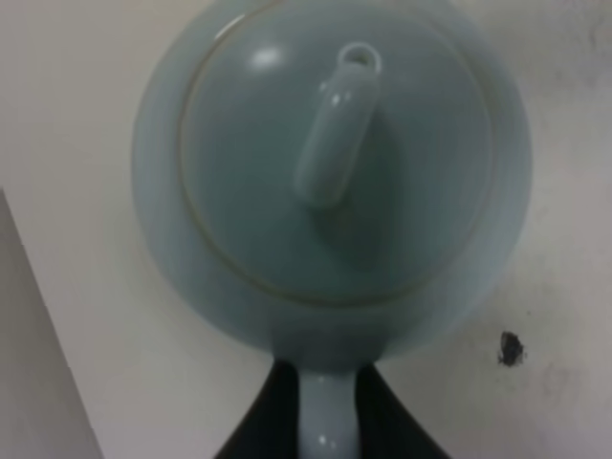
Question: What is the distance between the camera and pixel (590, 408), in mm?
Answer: About 212 millimetres.

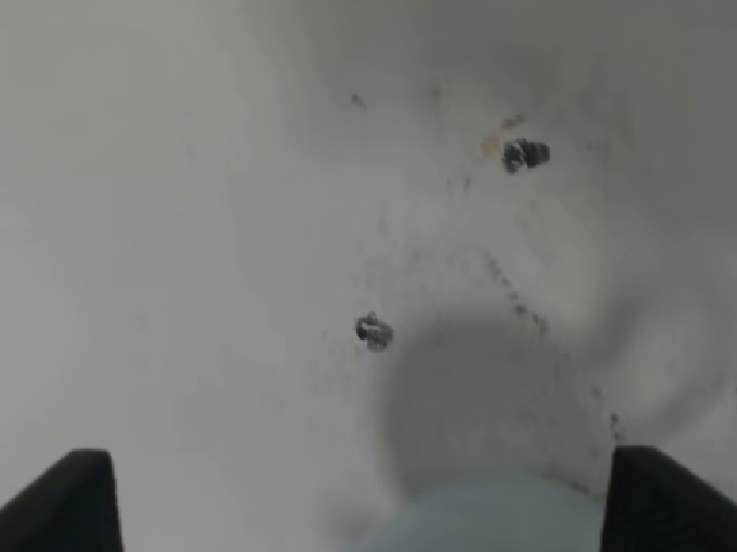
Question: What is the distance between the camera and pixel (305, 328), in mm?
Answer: About 246 millimetres.

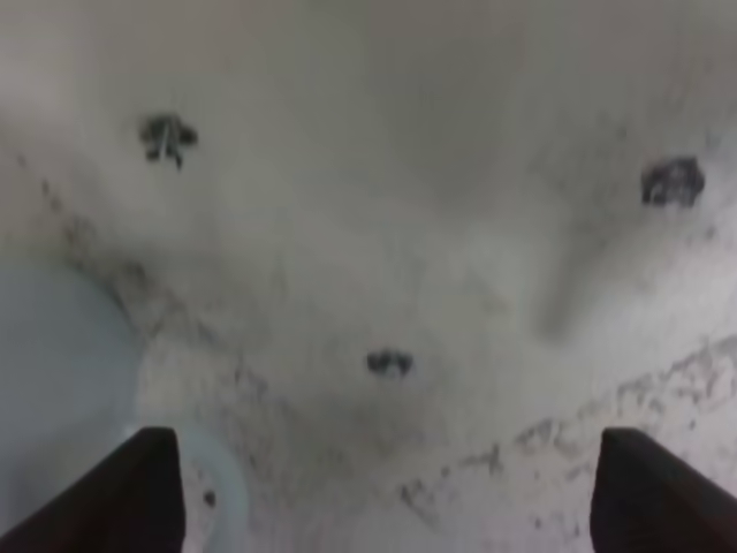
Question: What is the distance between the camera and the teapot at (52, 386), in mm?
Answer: About 189 millimetres.

